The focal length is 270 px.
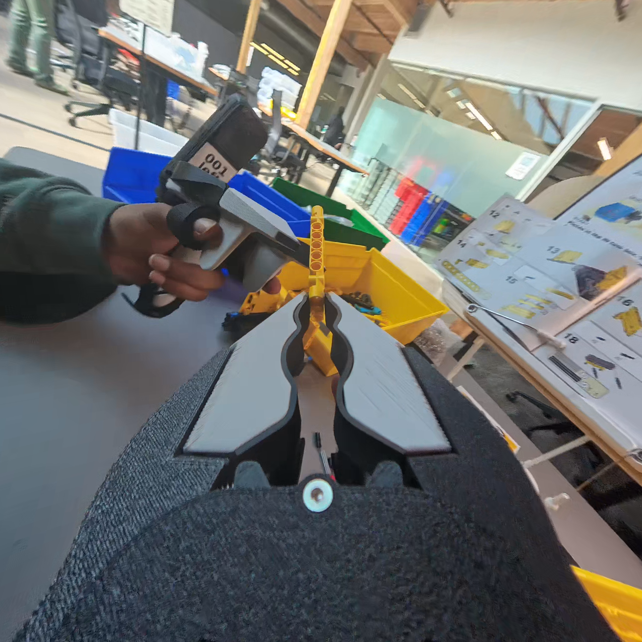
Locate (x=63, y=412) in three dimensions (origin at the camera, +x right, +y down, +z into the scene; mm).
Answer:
(-202, 72, 211)

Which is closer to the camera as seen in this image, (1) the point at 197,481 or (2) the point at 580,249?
(1) the point at 197,481

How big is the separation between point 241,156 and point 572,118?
4630 millimetres

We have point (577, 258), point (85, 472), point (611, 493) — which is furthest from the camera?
point (611, 493)

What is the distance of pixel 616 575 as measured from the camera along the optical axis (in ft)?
1.11

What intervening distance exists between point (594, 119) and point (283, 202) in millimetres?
4342

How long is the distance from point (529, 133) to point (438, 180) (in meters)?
1.17

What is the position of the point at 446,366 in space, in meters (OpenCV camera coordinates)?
(0.261, 0.095, 0.559)

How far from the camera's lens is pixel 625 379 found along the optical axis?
10.05 inches

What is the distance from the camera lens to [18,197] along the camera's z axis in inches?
7.67

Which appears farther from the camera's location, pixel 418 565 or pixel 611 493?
pixel 611 493

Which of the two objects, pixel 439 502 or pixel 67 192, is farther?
pixel 67 192

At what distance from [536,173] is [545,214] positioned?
399.1 centimetres

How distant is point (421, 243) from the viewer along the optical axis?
16.213 ft

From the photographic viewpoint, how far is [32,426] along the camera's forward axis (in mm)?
197

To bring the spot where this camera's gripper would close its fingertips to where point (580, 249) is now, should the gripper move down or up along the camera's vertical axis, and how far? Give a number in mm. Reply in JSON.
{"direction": "up", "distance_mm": 65}

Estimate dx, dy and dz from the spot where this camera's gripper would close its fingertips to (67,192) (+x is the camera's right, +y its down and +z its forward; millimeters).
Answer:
(-200, -87, 60)

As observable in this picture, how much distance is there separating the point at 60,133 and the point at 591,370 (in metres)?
3.34

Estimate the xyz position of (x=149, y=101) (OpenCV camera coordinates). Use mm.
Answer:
(-1431, -1840, 2254)

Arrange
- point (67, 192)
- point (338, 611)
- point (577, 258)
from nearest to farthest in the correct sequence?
point (338, 611) < point (67, 192) < point (577, 258)

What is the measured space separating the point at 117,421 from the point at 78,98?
4.20 meters

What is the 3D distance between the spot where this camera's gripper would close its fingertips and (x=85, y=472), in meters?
0.21

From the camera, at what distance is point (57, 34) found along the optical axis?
265.8 centimetres

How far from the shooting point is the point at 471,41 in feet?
12.59

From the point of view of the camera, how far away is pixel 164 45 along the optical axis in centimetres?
197.4

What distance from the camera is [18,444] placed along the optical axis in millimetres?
187

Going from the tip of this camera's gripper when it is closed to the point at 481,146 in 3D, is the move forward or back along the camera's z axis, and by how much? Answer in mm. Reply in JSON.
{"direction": "forward", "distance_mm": 3624}
